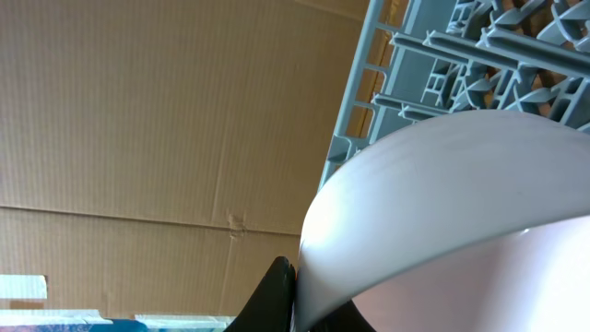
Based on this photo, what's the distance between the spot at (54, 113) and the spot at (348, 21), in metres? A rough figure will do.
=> ~0.45 metres
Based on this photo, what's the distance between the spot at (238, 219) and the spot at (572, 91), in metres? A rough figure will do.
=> ~0.47 metres
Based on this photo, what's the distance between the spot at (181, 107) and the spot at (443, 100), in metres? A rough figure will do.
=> ~0.36 metres
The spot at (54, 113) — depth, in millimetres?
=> ~424 millimetres
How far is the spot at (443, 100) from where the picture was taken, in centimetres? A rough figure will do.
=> ~30 centimetres
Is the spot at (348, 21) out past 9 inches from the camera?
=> yep
